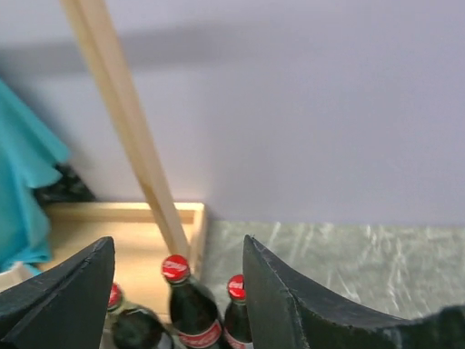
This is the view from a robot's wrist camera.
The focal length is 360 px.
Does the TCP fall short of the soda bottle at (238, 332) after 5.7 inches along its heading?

no

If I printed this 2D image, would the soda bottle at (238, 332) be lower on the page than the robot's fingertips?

Yes.

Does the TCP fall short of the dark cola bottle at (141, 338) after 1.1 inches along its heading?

yes

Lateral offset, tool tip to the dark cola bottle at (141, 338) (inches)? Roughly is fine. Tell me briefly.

Roughly 2 inches to the left.

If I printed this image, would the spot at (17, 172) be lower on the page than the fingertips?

No.

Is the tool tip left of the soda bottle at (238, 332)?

yes

